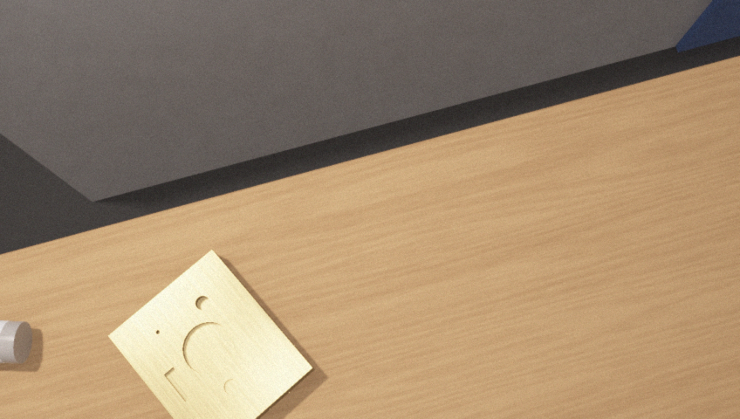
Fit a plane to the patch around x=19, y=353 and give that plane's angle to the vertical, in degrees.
0
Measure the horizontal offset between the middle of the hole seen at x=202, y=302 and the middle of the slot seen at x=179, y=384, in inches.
3.3
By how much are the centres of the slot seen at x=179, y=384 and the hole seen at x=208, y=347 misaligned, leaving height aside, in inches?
1.8
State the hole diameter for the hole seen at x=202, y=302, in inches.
0.6
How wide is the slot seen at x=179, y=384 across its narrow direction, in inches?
0.5
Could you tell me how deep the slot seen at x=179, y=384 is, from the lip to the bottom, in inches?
0.2
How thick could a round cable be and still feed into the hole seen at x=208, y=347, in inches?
2.0
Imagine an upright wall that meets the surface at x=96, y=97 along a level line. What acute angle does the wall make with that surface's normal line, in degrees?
90
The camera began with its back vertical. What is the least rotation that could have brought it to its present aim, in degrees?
75
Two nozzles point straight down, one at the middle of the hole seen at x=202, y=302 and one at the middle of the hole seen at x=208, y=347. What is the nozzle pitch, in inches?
1.8
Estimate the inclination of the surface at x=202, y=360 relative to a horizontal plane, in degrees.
0
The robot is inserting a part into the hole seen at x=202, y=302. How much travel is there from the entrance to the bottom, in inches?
0.4
